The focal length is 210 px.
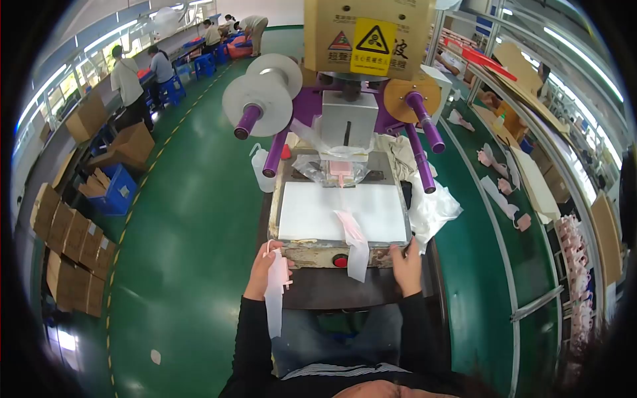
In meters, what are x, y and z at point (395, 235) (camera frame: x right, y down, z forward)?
(0.191, 0.105, 0.521)

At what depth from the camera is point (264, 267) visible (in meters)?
0.423

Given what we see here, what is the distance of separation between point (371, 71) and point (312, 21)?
0.108 meters

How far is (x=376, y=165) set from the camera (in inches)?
26.18

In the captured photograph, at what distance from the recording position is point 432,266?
543 millimetres

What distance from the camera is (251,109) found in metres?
0.340

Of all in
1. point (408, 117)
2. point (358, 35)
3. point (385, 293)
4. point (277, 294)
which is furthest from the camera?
point (385, 293)

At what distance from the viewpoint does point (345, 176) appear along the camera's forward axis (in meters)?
0.596

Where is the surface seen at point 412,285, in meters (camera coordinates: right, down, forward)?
(0.215, 0.219, 0.436)

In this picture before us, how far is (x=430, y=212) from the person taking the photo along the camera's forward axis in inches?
23.38

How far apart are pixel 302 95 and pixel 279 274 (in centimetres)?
46.4

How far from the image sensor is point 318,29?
194 millimetres

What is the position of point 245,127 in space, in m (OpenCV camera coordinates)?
(-0.133, -0.117, 0.314)

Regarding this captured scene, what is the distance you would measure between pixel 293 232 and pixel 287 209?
71mm

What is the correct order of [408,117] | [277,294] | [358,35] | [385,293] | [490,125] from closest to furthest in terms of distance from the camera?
[358,35], [277,294], [408,117], [385,293], [490,125]

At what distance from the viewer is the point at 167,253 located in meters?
1.576

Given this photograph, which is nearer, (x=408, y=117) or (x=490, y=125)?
(x=408, y=117)

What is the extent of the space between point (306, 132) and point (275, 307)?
429 millimetres

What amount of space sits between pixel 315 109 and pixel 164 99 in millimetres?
3625

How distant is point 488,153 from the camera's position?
0.782 meters

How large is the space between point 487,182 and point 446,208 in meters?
0.321

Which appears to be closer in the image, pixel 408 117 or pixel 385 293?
pixel 408 117
